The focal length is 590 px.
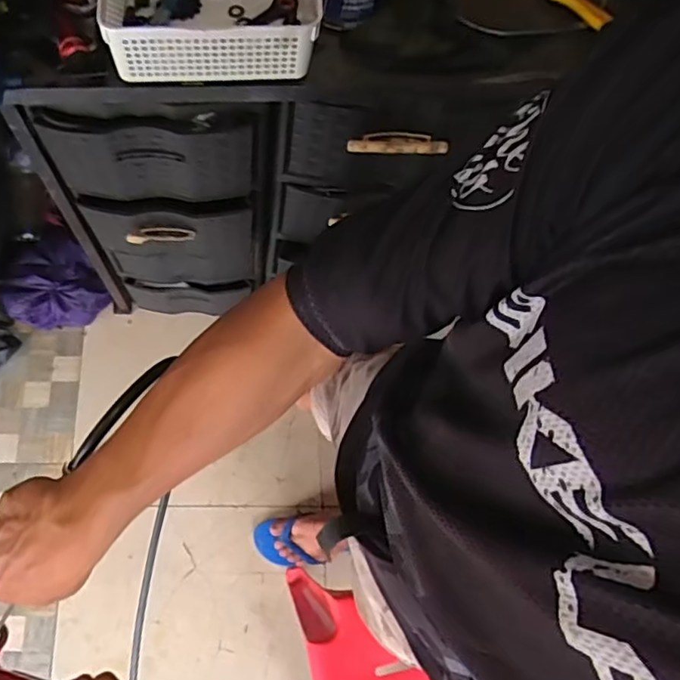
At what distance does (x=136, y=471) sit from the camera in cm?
38.9

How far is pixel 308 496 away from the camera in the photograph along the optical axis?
1.43m

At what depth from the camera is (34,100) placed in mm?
669

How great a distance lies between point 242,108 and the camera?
29.27 inches

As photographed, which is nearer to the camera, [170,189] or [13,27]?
[13,27]

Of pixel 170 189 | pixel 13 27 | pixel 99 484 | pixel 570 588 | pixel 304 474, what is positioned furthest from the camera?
pixel 304 474

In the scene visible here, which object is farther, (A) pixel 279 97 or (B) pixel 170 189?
(B) pixel 170 189

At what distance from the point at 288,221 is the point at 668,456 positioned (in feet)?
3.05

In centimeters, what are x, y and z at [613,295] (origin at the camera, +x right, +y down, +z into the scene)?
(10.1, -1.9, 24.8)

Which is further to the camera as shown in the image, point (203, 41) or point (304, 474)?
point (304, 474)

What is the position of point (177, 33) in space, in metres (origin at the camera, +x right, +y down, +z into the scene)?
(-0.177, -0.330, 0.591)

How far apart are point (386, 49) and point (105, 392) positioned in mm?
1083

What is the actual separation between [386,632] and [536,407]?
0.44 meters

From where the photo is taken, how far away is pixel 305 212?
1.04m

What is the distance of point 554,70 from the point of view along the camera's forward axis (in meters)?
0.78

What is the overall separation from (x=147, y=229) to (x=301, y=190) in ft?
0.91

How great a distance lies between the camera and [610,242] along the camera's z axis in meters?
0.25

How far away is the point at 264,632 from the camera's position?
4.387 ft

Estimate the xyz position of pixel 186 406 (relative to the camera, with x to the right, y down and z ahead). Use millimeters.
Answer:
(-106, 43, 382)

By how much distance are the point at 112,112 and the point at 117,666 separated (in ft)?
3.82

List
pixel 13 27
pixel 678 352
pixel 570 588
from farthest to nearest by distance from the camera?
pixel 13 27
pixel 570 588
pixel 678 352

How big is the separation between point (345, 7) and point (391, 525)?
607mm

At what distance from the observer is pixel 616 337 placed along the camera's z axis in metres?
0.25
